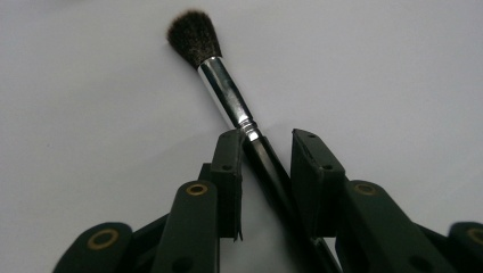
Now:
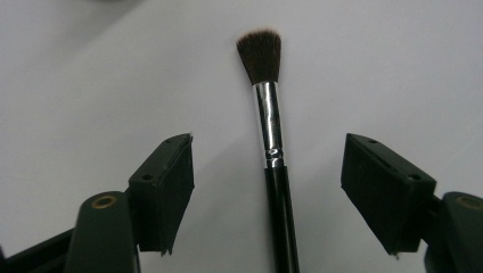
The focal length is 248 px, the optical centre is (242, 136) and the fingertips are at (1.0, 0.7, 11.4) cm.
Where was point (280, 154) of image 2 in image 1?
[253, 125]
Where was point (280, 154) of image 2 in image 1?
[253, 125]
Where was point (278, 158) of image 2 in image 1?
[254, 129]
